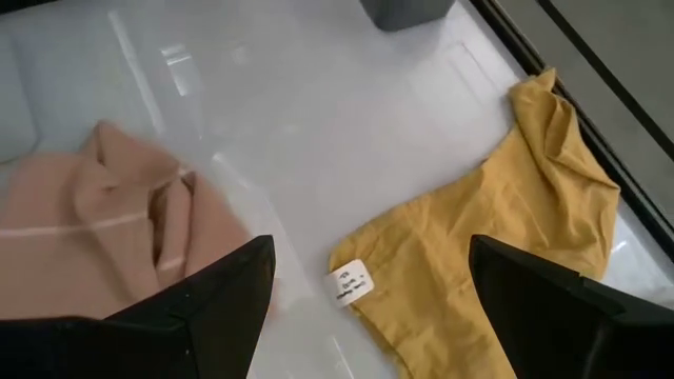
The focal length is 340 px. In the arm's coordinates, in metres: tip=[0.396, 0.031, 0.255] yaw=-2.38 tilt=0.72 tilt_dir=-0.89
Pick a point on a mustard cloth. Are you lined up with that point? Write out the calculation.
Mustard cloth: pixel (437, 258)
Where the gripper would land if lowered vertically: (336, 296)
Offset right in the picture ≈ 0.107 m
Offset up in the picture ≈ 0.038 m
Picture right, in the arm's axes = (cos(yaw), sin(yaw)) = (cos(-2.38), sin(-2.38)) = (-0.724, -0.690)
Picture up, in the arm's axes = (-sin(yaw), cos(yaw)) = (0.690, -0.724)
Move = offset right × picture right + offset up × picture up = 0.107 × (-0.724, -0.690) + 0.038 × (0.690, -0.724) = (-0.051, -0.101) m
New position = tip + move = (0.396, 0.031) + (-0.051, -0.101) = (0.345, -0.070) m
Length of the move = √((-0.051)² + (-0.101)²) = 0.113 m
Lined up (within 0.02 m)? 0.113 ≥ 0.02, so no
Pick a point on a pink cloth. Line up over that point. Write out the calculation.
Pink cloth: pixel (100, 226)
Where the gripper would land if lowered vertically: (336, 296)
Offset right in the picture ≈ -0.219 m
Offset up in the picture ≈ 0.057 m
Picture right, in the arm's axes = (cos(yaw), sin(yaw)) = (cos(-2.38), sin(-2.38)) = (-0.724, -0.690)
Picture up, in the arm's axes = (-sin(yaw), cos(yaw)) = (0.690, -0.724)
Move = offset right × picture right + offset up × picture up = -0.219 × (-0.724, -0.690) + 0.057 × (0.690, -0.724) = (0.198, 0.110) m
New position = tip + move = (0.396, 0.031) + (0.198, 0.110) = (0.594, 0.141) m
Length of the move = √(0.198² + 0.110²) = 0.227 m
Lined up before moving (within 0.02 m)? 0.227 ≥ 0.02, so no
